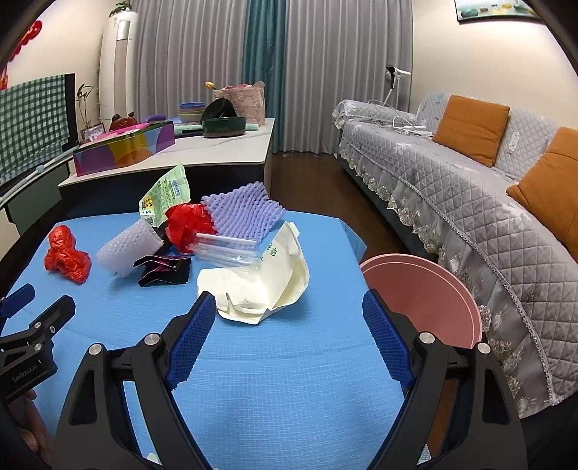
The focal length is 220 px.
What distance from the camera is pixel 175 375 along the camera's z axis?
0.186ft

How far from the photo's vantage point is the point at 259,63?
1.569 m

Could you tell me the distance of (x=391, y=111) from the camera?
1.446 meters

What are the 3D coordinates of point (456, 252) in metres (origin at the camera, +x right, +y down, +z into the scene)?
(0.453, 0.040, 0.475)

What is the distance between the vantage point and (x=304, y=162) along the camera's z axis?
1.888 meters

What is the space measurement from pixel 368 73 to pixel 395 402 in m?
2.452

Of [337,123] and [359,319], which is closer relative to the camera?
[359,319]

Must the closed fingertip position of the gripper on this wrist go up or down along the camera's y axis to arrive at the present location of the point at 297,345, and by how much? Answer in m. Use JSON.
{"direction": "down", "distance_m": 0.070}

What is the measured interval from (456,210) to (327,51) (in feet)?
6.589

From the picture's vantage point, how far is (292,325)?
0.729 ft

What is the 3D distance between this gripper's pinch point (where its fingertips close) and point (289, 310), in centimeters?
11.9

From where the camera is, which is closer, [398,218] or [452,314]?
[452,314]

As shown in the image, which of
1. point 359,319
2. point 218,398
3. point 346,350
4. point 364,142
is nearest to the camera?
point 218,398

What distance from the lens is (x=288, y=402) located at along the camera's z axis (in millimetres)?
153

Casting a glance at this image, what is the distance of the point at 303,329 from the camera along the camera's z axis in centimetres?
21.8

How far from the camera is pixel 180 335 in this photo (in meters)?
0.070

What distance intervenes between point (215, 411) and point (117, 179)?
18.25 inches

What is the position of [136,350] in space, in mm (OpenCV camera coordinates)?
(-53, 39, 56)

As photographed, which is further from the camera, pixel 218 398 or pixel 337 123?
pixel 337 123

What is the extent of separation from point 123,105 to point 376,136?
2.077 metres

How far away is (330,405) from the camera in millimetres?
150

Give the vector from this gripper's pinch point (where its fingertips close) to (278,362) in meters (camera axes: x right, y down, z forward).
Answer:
(-0.011, 0.081, 0.058)

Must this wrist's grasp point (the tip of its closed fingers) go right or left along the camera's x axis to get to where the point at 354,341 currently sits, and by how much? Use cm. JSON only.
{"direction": "right", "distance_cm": 6.7}

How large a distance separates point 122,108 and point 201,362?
2223mm

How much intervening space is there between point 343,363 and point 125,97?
92.07 inches

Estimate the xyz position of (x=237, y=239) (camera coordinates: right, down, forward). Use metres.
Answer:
(-0.065, 0.003, 0.279)

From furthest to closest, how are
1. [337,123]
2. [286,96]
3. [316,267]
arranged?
[286,96] > [337,123] > [316,267]
